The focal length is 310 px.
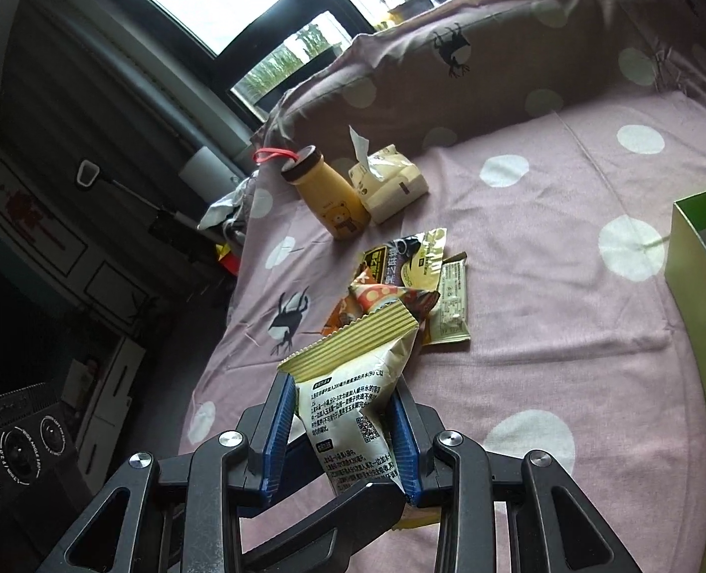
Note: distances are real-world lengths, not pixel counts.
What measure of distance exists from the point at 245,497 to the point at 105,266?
8.212 feet

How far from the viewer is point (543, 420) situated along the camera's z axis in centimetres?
15.9

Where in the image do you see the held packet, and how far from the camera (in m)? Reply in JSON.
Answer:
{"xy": [354, 394], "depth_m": 0.093}

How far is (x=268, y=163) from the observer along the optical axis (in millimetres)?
641

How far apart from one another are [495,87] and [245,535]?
2.232 ft

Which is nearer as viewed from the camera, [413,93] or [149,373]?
[413,93]

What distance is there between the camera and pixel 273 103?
1.187 meters

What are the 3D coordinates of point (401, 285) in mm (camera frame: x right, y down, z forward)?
(49, -1, 310)

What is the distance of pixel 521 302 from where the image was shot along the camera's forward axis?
0.224m

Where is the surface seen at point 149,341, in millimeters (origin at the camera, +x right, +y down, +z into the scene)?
(-1483, 392, 1884)

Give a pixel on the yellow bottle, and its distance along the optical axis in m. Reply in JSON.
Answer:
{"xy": [330, 193], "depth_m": 0.404}

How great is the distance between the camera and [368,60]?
46.2 centimetres

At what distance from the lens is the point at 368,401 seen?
0.090m

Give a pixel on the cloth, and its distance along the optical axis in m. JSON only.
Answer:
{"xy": [565, 258], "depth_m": 0.217}

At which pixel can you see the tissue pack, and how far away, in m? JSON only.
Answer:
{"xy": [390, 184], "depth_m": 0.382}

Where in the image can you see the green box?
(691,258)

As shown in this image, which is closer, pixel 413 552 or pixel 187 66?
pixel 413 552

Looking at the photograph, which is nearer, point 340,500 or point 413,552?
point 340,500

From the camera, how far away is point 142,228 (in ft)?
5.241

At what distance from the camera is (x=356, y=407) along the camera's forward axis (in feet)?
0.293

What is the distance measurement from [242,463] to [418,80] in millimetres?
564

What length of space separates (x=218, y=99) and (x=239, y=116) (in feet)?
0.428
